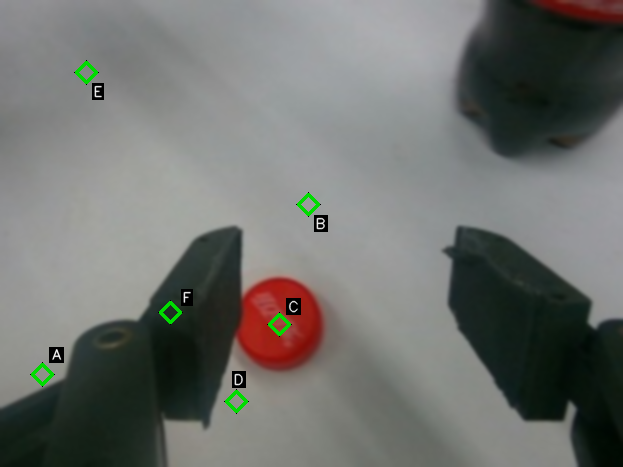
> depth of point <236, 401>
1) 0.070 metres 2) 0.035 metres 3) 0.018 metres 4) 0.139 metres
4
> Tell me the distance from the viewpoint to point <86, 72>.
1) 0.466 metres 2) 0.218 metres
2
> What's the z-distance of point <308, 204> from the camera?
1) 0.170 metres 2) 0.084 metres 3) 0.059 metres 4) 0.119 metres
1
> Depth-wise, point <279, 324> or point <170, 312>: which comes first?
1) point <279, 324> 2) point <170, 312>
2
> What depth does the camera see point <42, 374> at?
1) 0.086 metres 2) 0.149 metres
2
